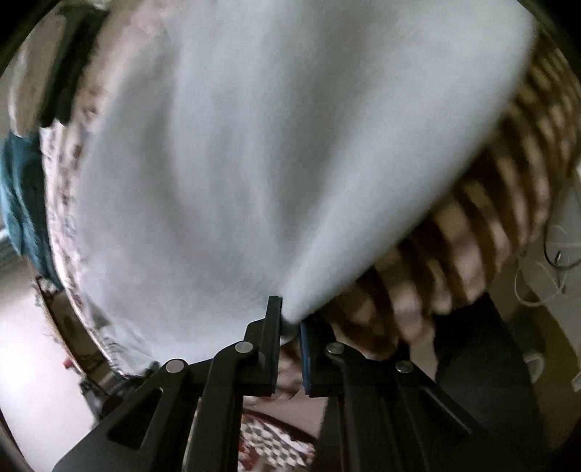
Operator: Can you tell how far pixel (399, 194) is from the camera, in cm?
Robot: 7.0 cm.
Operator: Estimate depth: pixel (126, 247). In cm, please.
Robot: 14.4 cm.
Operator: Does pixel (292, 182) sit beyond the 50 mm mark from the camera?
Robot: Yes.
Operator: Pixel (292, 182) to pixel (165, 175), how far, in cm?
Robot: 8.2 cm.
